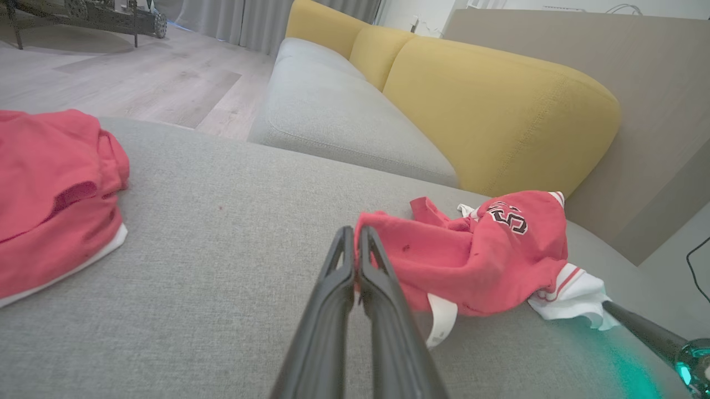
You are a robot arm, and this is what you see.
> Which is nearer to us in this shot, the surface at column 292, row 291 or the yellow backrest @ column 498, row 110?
surface at column 292, row 291
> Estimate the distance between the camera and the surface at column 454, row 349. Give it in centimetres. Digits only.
21.3
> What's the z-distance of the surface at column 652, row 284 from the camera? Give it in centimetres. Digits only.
46.9
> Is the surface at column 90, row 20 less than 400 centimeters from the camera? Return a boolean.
True
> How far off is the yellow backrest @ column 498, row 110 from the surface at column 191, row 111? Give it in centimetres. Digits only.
125.7
